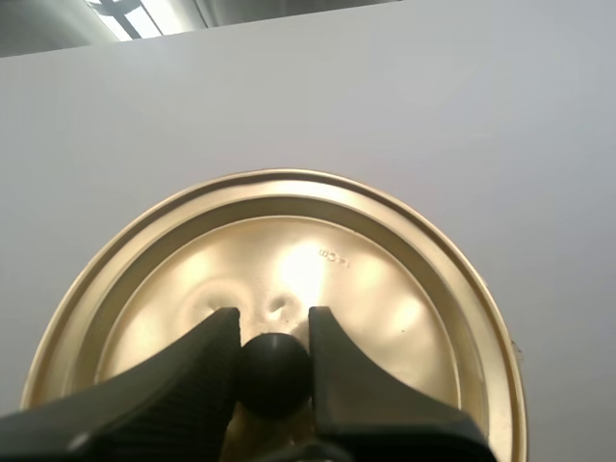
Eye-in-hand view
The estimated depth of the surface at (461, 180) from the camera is 35 centimetres.
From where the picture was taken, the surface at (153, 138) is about 40 centimetres away.
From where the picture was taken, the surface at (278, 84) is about 40 centimetres away.
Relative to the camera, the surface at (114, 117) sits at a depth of 41 centimetres.
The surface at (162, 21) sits 205 centimetres from the camera.
